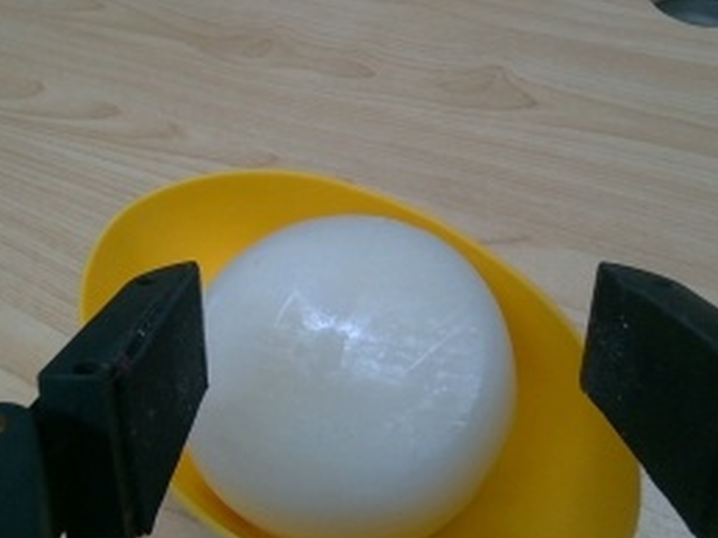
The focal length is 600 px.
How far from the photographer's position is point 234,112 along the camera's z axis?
25.2cm

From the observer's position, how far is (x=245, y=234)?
15.6cm

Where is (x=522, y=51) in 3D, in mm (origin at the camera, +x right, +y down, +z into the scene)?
(67, -89, 250)

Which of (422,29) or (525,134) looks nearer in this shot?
(525,134)

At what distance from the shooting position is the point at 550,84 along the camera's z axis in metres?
0.237

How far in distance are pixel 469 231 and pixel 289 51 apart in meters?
0.129

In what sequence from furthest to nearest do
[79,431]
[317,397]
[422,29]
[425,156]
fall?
[422,29] > [425,156] > [317,397] > [79,431]

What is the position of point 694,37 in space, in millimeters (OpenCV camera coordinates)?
(133, -92, 242)

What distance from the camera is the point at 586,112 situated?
0.225 meters

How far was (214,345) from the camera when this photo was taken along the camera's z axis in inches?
4.51

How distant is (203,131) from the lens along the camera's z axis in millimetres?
248

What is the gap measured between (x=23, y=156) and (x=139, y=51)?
7.6 cm

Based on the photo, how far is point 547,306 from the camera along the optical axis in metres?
0.118

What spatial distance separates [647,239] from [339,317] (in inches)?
4.83

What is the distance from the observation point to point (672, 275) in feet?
0.596

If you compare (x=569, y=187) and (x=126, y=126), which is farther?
(x=126, y=126)

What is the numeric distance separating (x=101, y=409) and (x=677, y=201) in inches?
7.48

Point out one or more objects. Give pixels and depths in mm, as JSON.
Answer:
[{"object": "yellow bowl", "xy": [575, 503], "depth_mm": 96}, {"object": "white ball", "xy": [356, 378], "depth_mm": 107}]
